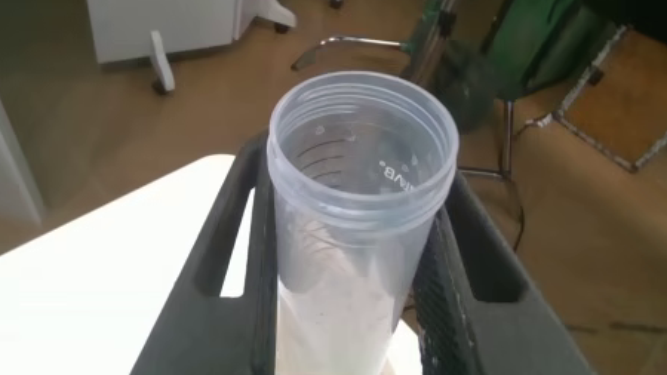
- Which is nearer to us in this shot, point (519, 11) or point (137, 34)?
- point (137, 34)
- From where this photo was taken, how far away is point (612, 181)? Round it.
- 1.5 meters
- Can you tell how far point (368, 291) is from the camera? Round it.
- 0.1 meters
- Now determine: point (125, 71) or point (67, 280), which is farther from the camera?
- point (125, 71)
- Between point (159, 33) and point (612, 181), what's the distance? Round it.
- 1.4 meters
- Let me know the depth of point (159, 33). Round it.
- 1.3 meters
